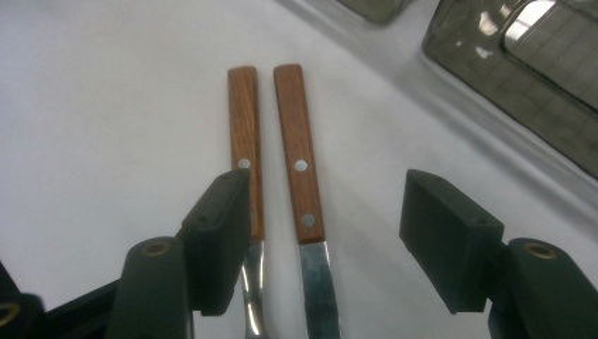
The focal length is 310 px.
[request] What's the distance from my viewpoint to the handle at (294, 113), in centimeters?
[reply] About 16.2 cm.
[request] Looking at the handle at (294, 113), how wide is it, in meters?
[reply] About 0.013 m.
